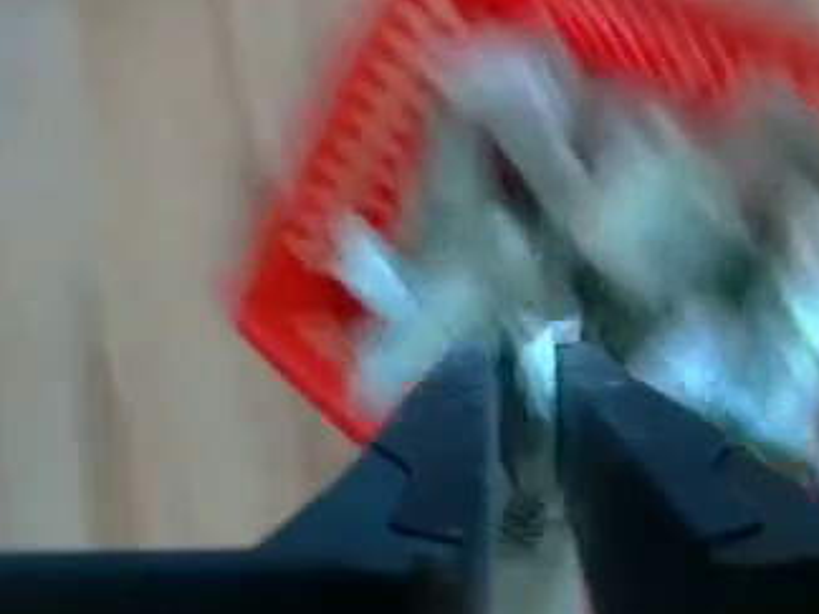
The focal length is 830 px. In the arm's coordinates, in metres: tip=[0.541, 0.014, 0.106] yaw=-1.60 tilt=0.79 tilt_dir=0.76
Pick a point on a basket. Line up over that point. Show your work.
Basket: at (696, 281)
Going straight down, the gripper lands at: (688, 371)
Gap right in the picture ≈ 0.001 m
Gap up in the picture ≈ 0.017 m
Picture right, in the arm's axes = (cos(yaw), sin(yaw)) = (cos(-1.60), sin(-1.60)) = (-0.029, -1.000)
Picture up, in the arm's axes = (-sin(yaw), cos(yaw)) = (1.000, -0.029)
Move = gap right × picture right + gap up × picture up = 0.001 × (-0.029, -1.000) + 0.017 × (1.000, -0.029) = (0.017, -0.001) m
New position = tip + move = (0.541, 0.014) + (0.017, -0.001) = (0.558, 0.013) m
Length of the move = √(0.017² + (-0.001)²) = 0.017 m
Lined up before the move (within 0.02 m)? 0.017 < 0.02, so yes
